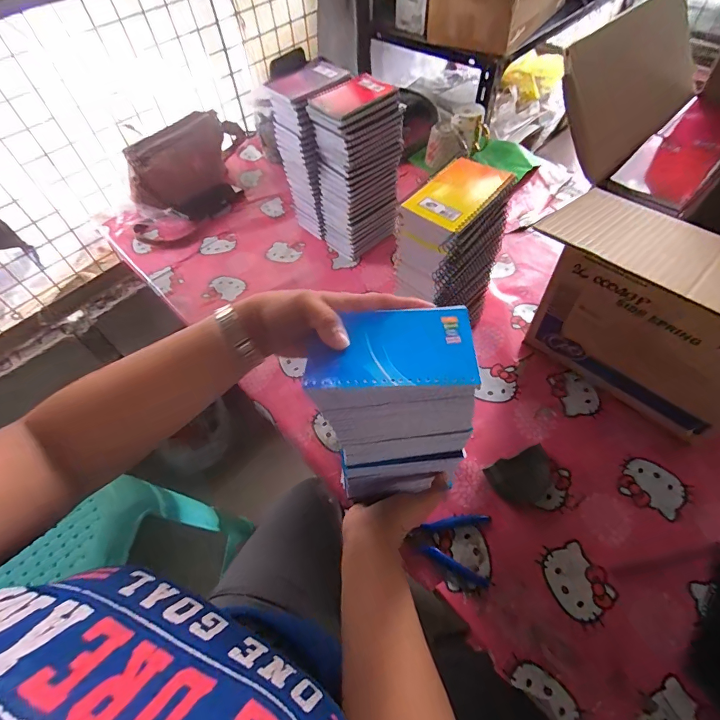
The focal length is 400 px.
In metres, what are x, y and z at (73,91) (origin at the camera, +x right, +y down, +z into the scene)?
(-0.607, -0.569, 0.838)

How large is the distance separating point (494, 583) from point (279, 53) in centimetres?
134.8

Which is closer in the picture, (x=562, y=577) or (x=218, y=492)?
(x=562, y=577)

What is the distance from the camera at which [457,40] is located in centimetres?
101.4

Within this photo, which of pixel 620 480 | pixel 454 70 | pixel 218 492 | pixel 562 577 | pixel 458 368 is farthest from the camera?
pixel 454 70

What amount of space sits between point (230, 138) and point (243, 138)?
0.127ft

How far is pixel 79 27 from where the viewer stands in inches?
31.07

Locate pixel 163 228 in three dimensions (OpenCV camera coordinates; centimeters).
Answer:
(-45.3, -30.3, 91.1)

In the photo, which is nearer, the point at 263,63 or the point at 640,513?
the point at 640,513

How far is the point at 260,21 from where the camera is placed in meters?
1.026

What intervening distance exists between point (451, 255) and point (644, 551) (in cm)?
44.5

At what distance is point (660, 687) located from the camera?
0.427 meters

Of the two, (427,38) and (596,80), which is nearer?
(596,80)

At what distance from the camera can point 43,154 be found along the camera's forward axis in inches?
33.38

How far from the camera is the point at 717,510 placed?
1.702 feet

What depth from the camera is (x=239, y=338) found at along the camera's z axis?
0.366 metres

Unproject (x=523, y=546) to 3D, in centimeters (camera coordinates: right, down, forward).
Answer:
(21.1, 24.2, 51.2)

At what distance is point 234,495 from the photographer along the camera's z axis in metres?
1.222

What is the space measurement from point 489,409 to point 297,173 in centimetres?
57.5

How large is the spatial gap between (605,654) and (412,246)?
1.740ft

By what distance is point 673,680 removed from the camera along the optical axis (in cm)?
42.8

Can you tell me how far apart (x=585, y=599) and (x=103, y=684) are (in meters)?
0.500

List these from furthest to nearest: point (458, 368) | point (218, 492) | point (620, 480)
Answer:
point (218, 492), point (620, 480), point (458, 368)
